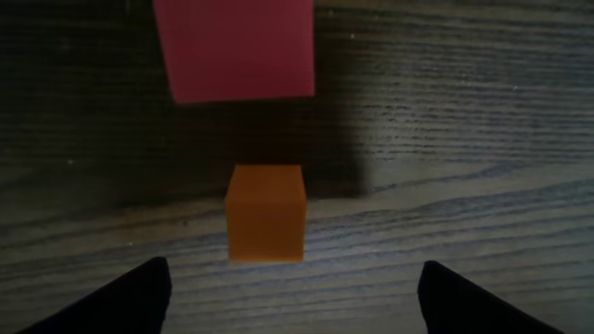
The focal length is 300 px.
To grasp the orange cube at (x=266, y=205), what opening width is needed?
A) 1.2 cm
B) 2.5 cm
B

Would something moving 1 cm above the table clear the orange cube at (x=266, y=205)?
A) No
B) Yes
A

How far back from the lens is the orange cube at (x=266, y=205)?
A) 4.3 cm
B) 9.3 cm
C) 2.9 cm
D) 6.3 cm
B

